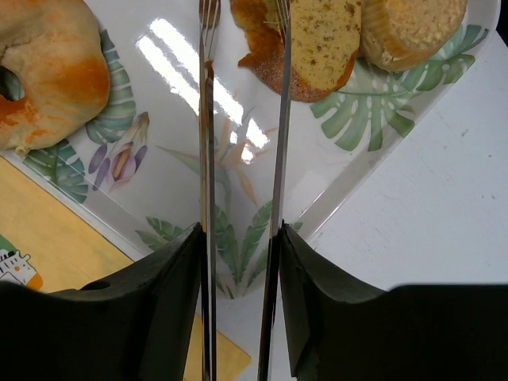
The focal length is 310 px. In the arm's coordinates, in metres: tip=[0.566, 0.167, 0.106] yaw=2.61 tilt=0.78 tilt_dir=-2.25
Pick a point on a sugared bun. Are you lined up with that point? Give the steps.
Sugared bun: pixel (413, 28)
Spot straight below the gripper: (230, 205)
Error right in the image ~ 0.105 m
Error up in the image ~ 0.110 m
Image right, in the arm's axes = (cos(yaw), sin(yaw)) = (cos(2.61), sin(2.61)) = (-0.862, 0.507)
Image up, in the arm's axes = (-sin(yaw), cos(yaw)) = (-0.507, -0.862)
Move = error right * image right + error up * image up = 0.105 * (-0.862, 0.507) + 0.110 * (-0.507, -0.862) = (-0.146, -0.042) m
Goal = tip + move = (0.566, 0.167) + (-0.146, -0.042) = (0.420, 0.125) m
Length of the move = sqrt((-0.146)**2 + (-0.042)**2) = 0.152 m
Lined up (within 0.02 m)? 0.152 >= 0.02, so no
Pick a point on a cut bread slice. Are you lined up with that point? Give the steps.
Cut bread slice: pixel (321, 40)
Spot straight below the gripper: (230, 205)
Error right in the image ~ 0.053 m
Error up in the image ~ 0.104 m
Image right, in the arm's axes = (cos(yaw), sin(yaw)) = (cos(2.61), sin(2.61)) = (-0.862, 0.507)
Image up, in the arm's axes = (-sin(yaw), cos(yaw)) = (-0.507, -0.862)
Move = error right * image right + error up * image up = 0.053 * (-0.862, 0.507) + 0.104 * (-0.507, -0.862) = (-0.098, -0.063) m
Goal = tip + move = (0.566, 0.167) + (-0.098, -0.063) = (0.468, 0.104) m
Length of the move = sqrt((-0.098)**2 + (-0.063)**2) = 0.117 m
Lined up (within 0.02 m)? 0.117 >= 0.02, so no
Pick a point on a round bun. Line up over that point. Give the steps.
Round bun: pixel (44, 71)
Spot straight below the gripper: (230, 205)
Error right in the image ~ -0.102 m
Error up in the image ~ 0.078 m
Image right, in the arm's axes = (cos(yaw), sin(yaw)) = (cos(2.61), sin(2.61)) = (-0.862, 0.507)
Image up, in the arm's axes = (-sin(yaw), cos(yaw)) = (-0.507, -0.862)
Move = error right * image right + error up * image up = -0.102 * (-0.862, 0.507) + 0.078 * (-0.507, -0.862) = (0.048, -0.119) m
Goal = tip + move = (0.566, 0.167) + (0.048, -0.119) = (0.614, 0.048) m
Length of the move = sqrt(0.048**2 + (-0.119)**2) = 0.128 m
Lined up before moving (within 0.02 m)? 0.128 >= 0.02, so no
